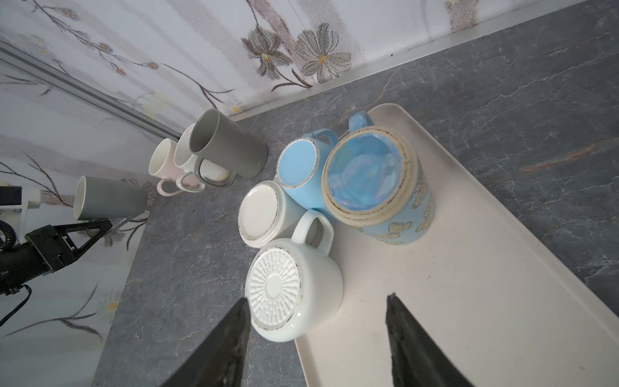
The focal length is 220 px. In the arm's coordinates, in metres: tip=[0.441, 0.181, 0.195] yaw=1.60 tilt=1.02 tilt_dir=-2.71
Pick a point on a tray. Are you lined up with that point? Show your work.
Tray: pixel (510, 315)
Going straight down, the gripper lands at: (407, 304)
Gap right in the image ≈ 0.083 m
Gap up in the image ≈ -0.006 m
Image right, in the arm's axes = (cos(yaw), sin(yaw)) = (cos(1.60), sin(1.60)) = (-0.029, 1.000)
Image up, in the arm's axes = (-sin(yaw), cos(yaw)) = (-1.000, -0.029)
Move = gap right × image right + gap up × image up = 0.083 × (-0.029, 1.000) + (-0.006) × (-1.000, -0.029) = (0.004, 0.083) m
Goal = tip + move = (0.441, 0.181) + (0.004, 0.083) = (0.445, 0.264) m
Distance to move = √(0.004² + 0.083²) = 0.083 m
Lined up (within 0.02 m)? 0.083 ≥ 0.02, so no
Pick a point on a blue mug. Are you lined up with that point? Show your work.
Blue mug: pixel (304, 155)
Going straight down, the gripper lands at: (407, 304)
Gap right in the image ≈ -0.060 m
Gap up in the image ≈ 0.136 m
Image right, in the arm's axes = (cos(yaw), sin(yaw)) = (cos(1.60), sin(1.60)) = (-0.029, 1.000)
Image up, in the arm's axes = (-sin(yaw), cos(yaw)) = (-1.000, -0.029)
Move = gap right × image right + gap up × image up = -0.060 × (-0.029, 1.000) + 0.136 × (-1.000, -0.029) = (-0.134, -0.064) m
Goal = tip + move = (0.441, 0.181) + (-0.134, -0.064) = (0.307, 0.117) m
Distance to move = √((-0.134)² + (-0.064)²) = 0.148 m
Lined up (within 0.02 m)? 0.148 ≥ 0.02, so no
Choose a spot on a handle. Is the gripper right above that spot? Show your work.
Handle: pixel (312, 214)
Going straight down, the gripper lands at: (407, 304)
Gap right in the image ≈ -0.072 m
Gap up in the image ≈ 0.085 m
Image right, in the arm's axes = (cos(yaw), sin(yaw)) = (cos(1.60), sin(1.60)) = (-0.029, 1.000)
Image up, in the arm's axes = (-sin(yaw), cos(yaw)) = (-1.000, -0.029)
Move = gap right × image right + gap up × image up = -0.072 × (-0.029, 1.000) + 0.085 × (-1.000, -0.029) = (-0.083, -0.074) m
Goal = tip + move = (0.441, 0.181) + (-0.083, -0.074) = (0.358, 0.107) m
Distance to move = √((-0.083)² + (-0.074)²) = 0.111 m
Lined up (within 0.02 m)? 0.111 ≥ 0.02, so no
